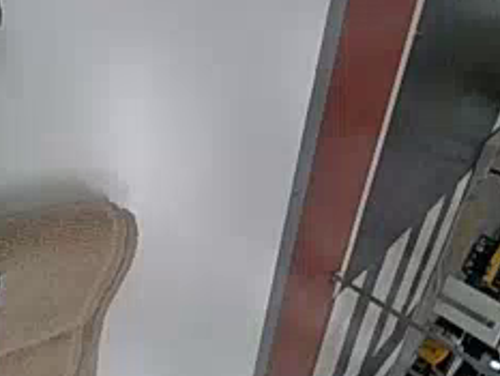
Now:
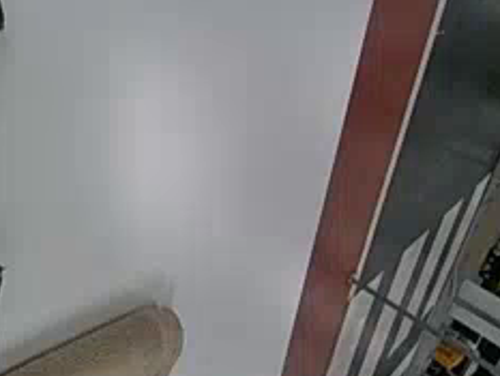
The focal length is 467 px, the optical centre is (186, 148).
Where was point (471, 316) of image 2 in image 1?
[454, 312]
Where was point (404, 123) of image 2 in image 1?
[385, 122]
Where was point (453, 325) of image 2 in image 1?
[438, 321]
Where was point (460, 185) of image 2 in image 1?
[441, 183]
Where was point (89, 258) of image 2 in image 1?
hidden
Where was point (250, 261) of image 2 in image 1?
[210, 255]
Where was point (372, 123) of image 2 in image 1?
[353, 122]
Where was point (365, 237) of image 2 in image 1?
[349, 235]
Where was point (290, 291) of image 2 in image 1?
[256, 285]
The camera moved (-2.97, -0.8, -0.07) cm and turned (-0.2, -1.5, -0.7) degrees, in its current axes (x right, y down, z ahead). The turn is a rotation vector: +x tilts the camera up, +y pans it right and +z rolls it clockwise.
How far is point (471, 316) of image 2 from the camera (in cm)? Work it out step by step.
Match in image 1: (454, 312)
Lens distortion: small
With the camera's turn undone = (454, 312) rotated by (0.2, 1.5, 0.7) degrees = (468, 316)
Parallax in x = 468 - 471 = -3 px, too small to triangulate
Depth ~ 632.7 cm
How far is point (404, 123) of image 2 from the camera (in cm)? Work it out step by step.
Match in image 1: (385, 122)
Lens distortion: small
With the camera's turn undone = (385, 122) rotated by (0.2, 1.5, 0.7) degrees = (400, 123)
Parallax in x = 400 - 404 = -4 px, too small to triangulate
Depth ~ 304.4 cm
